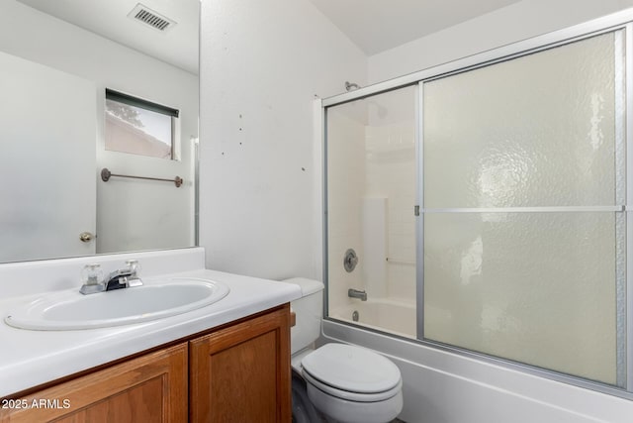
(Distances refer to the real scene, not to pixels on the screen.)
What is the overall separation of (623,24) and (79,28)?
6.44ft

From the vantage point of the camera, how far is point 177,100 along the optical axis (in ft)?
4.17

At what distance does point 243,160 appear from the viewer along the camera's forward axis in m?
1.51

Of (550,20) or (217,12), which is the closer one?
(217,12)

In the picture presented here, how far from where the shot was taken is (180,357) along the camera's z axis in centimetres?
64

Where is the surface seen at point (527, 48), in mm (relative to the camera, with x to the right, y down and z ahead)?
(930, -719, 1321)

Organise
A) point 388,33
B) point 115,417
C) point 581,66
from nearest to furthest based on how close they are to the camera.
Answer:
point 115,417
point 581,66
point 388,33

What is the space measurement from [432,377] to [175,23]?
6.60 ft

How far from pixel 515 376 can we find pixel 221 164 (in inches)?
63.9

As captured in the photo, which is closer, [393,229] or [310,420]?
[310,420]

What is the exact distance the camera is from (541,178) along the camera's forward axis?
52.2 inches

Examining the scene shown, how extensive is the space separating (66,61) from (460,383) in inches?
80.0

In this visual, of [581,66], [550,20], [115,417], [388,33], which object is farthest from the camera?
[388,33]

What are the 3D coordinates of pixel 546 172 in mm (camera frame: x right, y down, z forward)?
(1009, -169, 1315)

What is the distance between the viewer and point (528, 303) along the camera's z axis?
1356 millimetres

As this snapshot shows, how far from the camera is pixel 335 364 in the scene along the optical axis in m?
1.31

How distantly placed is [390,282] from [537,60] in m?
1.79

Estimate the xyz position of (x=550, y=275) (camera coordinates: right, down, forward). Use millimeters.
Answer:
(1019, 280, 1307)

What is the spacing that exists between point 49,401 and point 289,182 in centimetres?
144

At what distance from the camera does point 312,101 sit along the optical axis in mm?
2025

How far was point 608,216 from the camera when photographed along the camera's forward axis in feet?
3.84

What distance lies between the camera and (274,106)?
5.63 feet
